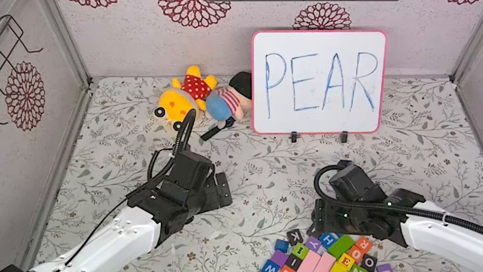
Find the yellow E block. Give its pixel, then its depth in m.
(340, 269), 0.847 m
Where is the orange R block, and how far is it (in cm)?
(363, 245), 88.7 cm
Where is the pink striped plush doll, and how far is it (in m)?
(234, 100), 1.088 m
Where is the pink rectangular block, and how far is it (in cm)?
(315, 265), 85.8 cm
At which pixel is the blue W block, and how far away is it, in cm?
(270, 269), 85.7 cm
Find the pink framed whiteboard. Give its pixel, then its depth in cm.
(303, 81), 103.4 cm
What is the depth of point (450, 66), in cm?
123.8
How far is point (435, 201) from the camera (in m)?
0.969
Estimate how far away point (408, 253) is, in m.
0.891
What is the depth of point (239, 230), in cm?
92.3
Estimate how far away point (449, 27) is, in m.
1.142
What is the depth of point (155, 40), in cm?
117.0
